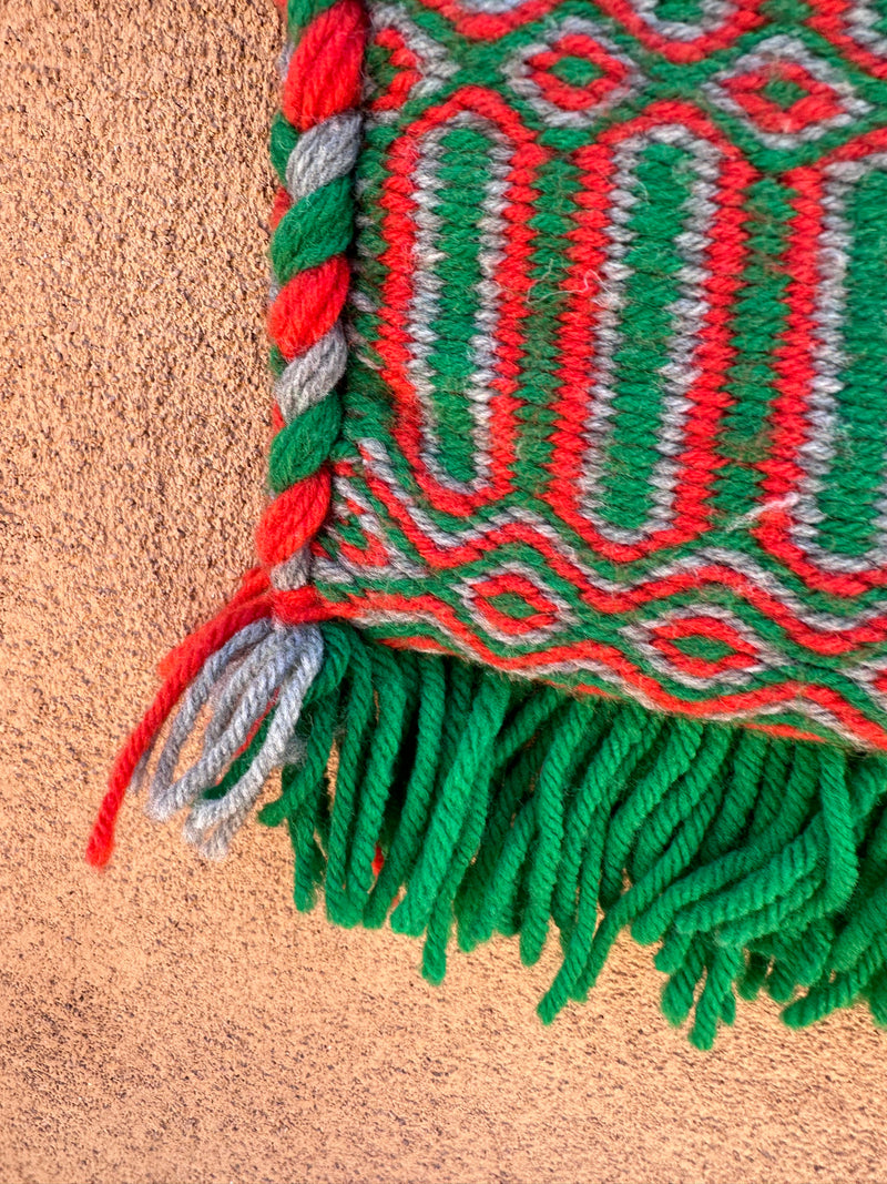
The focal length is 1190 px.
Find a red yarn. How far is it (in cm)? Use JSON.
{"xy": [166, 701], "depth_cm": 20.1}
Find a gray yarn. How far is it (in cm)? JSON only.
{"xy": [267, 758], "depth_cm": 19.3}
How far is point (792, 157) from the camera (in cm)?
17.0
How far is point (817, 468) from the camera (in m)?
0.176
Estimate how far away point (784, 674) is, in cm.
18.3
